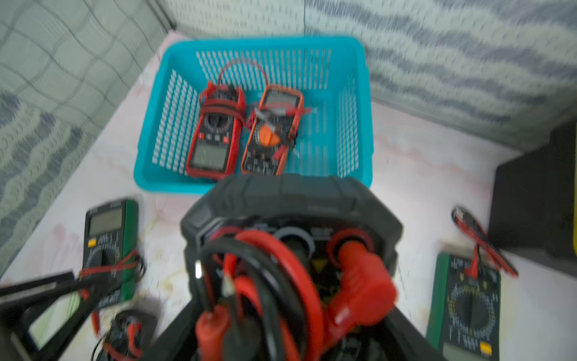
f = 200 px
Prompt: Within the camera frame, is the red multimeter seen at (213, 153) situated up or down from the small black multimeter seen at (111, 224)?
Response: Up

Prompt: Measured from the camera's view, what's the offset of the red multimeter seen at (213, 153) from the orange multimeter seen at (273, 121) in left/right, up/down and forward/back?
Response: Left: 10.6 centimetres; down: 5.5 centimetres; back: 0.6 centimetres

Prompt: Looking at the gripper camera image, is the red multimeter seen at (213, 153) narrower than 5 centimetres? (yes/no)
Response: No

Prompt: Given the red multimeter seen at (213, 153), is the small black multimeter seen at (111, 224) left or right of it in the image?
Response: Left

